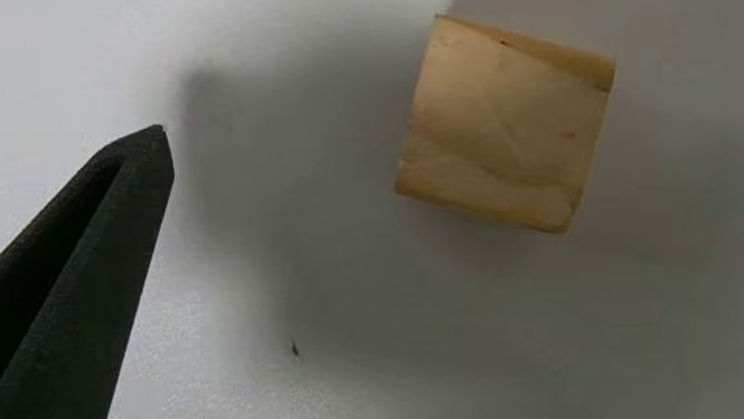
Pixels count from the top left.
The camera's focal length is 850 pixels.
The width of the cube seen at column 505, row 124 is 2.6cm.
